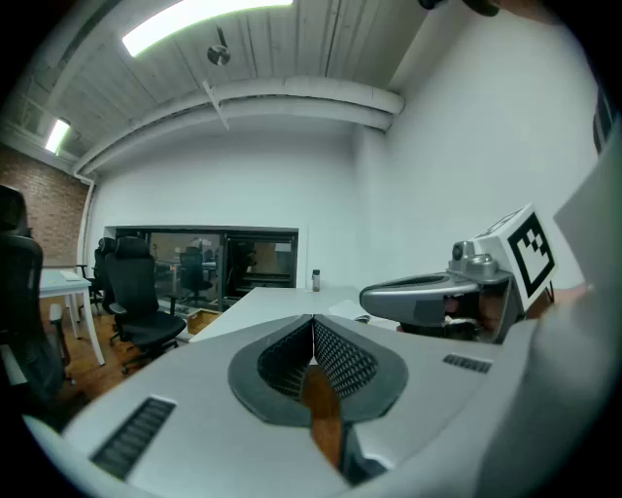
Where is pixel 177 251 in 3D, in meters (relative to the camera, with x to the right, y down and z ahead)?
(-1.784, 0.064, 1.554)

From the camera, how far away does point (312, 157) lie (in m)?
1.52

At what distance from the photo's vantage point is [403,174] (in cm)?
105.4

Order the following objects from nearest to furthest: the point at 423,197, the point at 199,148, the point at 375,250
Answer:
the point at 423,197, the point at 375,250, the point at 199,148

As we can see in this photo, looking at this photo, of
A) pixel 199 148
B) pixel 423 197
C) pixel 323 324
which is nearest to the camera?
pixel 323 324

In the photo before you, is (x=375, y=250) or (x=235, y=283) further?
(x=235, y=283)

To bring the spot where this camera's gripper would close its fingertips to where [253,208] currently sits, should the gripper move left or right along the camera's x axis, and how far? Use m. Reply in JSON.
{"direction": "left", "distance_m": 0.601}

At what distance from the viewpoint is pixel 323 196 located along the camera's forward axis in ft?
4.94

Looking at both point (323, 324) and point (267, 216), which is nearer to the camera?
point (323, 324)

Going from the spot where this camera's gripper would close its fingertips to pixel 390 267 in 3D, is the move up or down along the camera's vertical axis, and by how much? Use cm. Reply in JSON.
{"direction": "down", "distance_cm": 12.7}

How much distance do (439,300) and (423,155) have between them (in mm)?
1254

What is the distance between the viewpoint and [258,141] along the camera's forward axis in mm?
1452

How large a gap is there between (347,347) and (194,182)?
202.3cm

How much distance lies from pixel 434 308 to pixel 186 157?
94.13 inches

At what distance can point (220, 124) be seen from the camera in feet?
4.29

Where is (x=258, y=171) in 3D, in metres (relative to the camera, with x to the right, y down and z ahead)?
(-0.577, -0.812, 1.436)

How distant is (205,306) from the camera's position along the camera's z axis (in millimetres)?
1576

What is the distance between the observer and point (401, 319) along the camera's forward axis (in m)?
0.11

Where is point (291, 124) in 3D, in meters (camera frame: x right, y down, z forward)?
(-0.244, -1.476, 1.454)

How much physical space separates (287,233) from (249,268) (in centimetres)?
62.8

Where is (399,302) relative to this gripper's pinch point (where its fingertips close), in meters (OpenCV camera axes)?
(0.069, -0.005, 0.001)

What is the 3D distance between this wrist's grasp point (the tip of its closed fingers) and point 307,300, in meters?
1.00

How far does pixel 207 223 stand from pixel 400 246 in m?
1.86

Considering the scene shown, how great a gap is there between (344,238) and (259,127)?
66.05 inches

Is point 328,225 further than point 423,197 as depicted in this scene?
Yes

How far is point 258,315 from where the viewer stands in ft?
2.40

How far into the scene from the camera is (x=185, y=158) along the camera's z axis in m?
1.33
